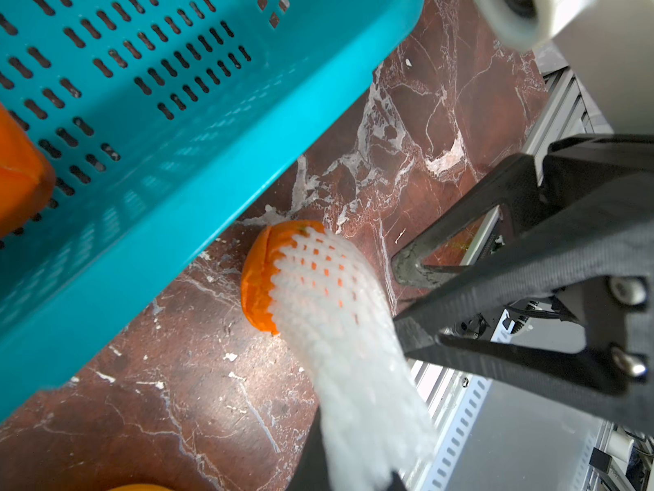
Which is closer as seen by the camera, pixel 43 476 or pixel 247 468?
pixel 43 476

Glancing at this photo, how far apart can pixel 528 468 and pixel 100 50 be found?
611mm

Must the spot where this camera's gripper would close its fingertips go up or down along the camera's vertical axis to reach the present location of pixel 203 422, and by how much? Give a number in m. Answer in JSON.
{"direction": "down", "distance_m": 0.059}

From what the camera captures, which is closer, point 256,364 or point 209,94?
point 209,94

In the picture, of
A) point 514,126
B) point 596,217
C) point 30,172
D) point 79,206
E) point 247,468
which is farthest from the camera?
point 514,126

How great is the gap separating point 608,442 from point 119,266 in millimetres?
839

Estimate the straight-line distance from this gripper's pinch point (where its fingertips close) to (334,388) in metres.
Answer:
0.031

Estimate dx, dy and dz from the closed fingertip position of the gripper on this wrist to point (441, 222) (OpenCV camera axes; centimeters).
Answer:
(4.8, -6.0, 3.4)

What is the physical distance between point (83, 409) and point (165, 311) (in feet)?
0.196

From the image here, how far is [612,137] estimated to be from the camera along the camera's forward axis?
0.100 meters

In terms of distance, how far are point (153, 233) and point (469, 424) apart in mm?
369

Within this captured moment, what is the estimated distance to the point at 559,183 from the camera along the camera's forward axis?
0.105m

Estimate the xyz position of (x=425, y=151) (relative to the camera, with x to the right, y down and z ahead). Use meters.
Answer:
(0.098, -0.087, 0.264)

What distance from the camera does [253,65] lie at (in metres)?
0.188

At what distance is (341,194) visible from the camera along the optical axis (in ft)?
0.741

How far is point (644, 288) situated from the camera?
6.1cm

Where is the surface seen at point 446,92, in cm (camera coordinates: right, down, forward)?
(12.5, -14.8, 27.5)

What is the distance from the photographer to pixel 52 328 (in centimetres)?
7.3

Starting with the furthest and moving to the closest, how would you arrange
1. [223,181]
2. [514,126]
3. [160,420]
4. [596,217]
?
[514,126] > [160,420] > [223,181] > [596,217]

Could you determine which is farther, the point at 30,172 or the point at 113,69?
the point at 113,69

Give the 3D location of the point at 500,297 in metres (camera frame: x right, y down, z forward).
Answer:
(0.051, 0.014, 0.076)

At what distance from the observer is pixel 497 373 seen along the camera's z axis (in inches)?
3.42

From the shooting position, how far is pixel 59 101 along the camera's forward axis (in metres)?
0.151

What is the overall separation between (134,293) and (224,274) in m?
0.111

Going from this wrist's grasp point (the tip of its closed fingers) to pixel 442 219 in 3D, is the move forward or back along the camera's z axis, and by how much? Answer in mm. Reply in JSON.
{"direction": "forward", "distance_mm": 34}

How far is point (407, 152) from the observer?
0.255 m
